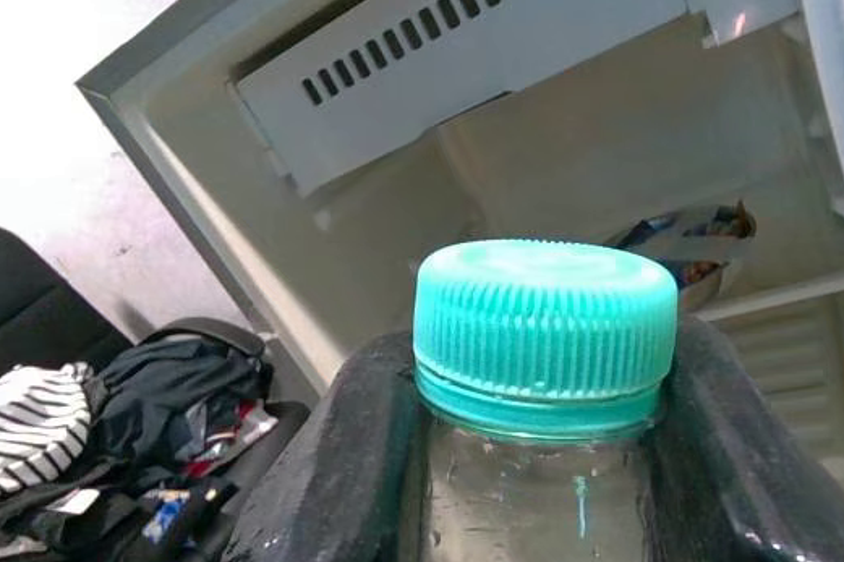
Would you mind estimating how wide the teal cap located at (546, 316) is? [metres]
0.030 m wide.

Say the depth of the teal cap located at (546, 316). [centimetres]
About 6.7 cm.

